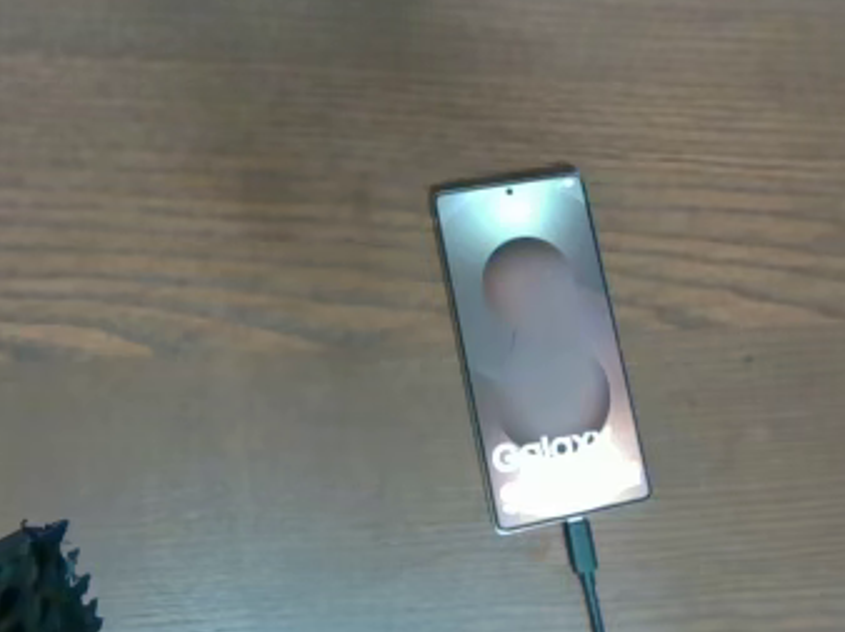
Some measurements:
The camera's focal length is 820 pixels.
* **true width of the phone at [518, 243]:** 3.0 inches.
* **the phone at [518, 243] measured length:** 6.4 inches.
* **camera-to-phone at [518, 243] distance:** 15.4 inches.
